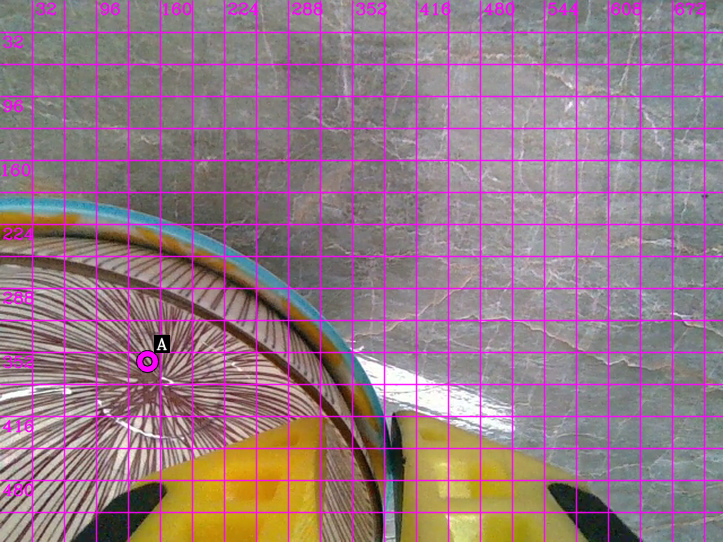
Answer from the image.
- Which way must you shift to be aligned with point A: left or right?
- Left
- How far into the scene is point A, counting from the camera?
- 0.124 m
